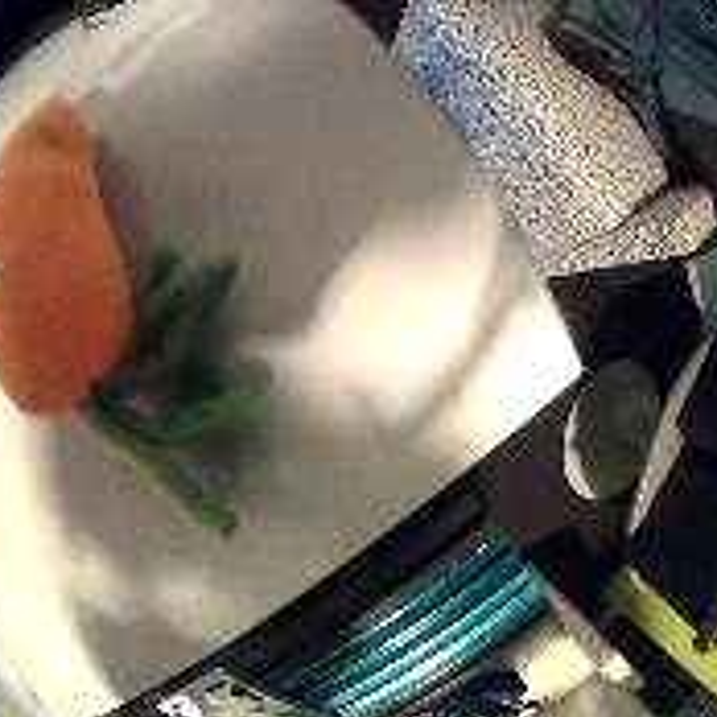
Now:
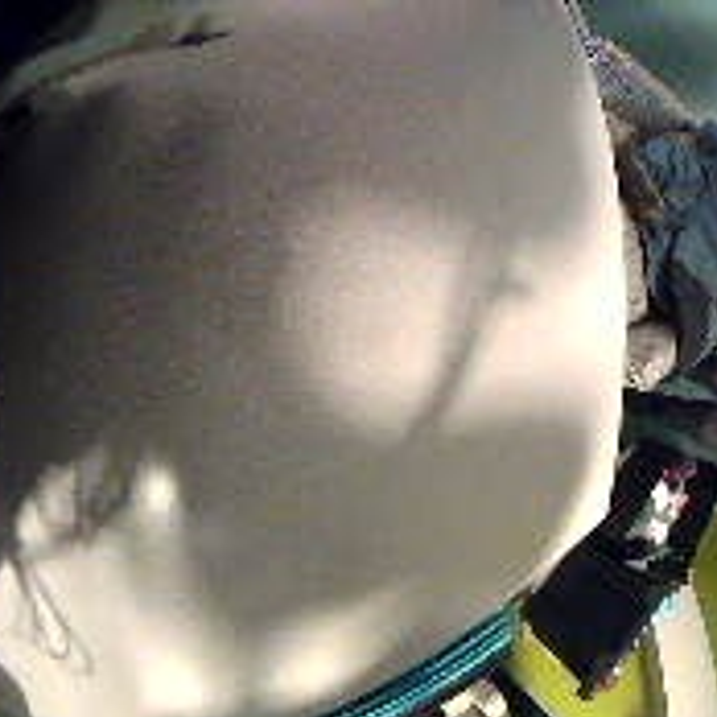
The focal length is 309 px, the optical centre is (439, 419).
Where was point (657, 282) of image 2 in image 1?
[665, 140]
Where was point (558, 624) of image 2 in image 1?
[658, 564]
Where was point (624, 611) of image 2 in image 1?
out of view
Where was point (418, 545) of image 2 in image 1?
hidden
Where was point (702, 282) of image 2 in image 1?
[710, 127]
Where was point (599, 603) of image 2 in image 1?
[707, 533]
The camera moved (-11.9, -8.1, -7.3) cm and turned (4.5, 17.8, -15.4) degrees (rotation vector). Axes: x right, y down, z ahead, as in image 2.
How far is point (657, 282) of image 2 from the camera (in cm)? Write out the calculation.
Match in image 1: (665, 140)
Lens distortion: too large to triangulate
Depth by eye ≈ 77.5 cm
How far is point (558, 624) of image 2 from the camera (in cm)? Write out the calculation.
Match in image 1: (658, 564)
Lens distortion: too large to triangulate
Depth by eye ≈ 74.3 cm
